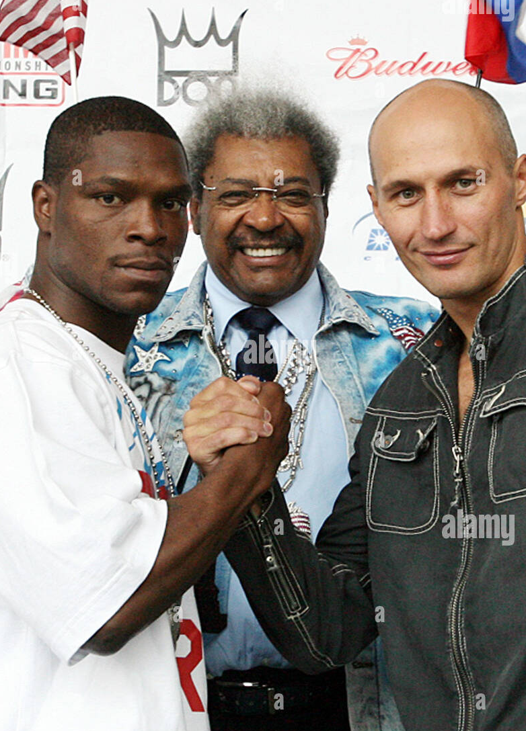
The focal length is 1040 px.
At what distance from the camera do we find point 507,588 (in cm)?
186

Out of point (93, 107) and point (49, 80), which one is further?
point (49, 80)

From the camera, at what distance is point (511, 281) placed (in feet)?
6.67

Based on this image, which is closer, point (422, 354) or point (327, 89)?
point (422, 354)

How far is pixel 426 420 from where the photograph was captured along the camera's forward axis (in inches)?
84.5

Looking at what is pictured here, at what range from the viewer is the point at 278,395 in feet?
6.50

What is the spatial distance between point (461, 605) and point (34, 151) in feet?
6.15

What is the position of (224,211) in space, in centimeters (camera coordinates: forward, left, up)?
(292, 11, 43)

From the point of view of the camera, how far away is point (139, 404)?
1.99 metres

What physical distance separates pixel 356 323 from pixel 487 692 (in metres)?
1.32

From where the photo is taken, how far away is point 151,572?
1.56 metres

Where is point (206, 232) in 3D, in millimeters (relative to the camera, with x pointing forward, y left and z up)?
(2975, 161, 379)

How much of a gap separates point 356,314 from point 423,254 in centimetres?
86

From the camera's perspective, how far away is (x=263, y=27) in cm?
307

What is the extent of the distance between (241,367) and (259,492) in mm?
1106

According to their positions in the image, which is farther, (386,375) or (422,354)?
(386,375)

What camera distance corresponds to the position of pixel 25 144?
3061 mm

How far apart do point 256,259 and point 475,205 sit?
94 centimetres

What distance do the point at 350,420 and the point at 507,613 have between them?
1.04 metres

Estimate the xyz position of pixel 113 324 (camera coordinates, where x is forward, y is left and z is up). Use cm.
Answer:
(197, 28, 8)

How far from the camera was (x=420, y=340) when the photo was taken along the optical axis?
2.25 m
